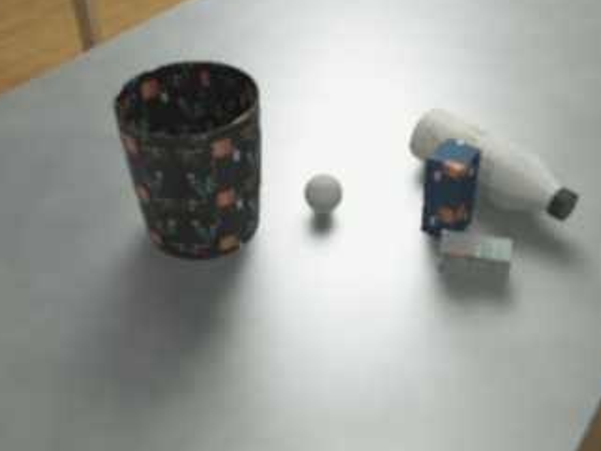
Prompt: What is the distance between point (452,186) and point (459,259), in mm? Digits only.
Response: 64

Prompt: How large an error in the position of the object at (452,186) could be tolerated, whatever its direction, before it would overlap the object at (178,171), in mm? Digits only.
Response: 147

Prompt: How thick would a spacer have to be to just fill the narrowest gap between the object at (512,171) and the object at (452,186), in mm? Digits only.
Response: 23

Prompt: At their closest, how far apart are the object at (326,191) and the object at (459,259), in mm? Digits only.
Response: 104

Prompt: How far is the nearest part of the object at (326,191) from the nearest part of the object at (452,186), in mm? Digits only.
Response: 78

